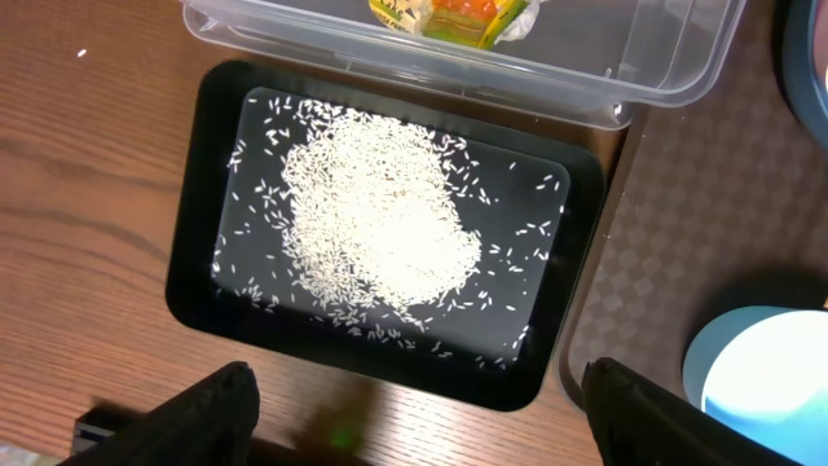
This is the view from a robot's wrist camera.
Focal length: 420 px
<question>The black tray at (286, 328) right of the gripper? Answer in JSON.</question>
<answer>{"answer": false}</answer>
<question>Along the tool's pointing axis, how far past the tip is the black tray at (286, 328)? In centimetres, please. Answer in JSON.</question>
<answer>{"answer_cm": 19.3}</answer>
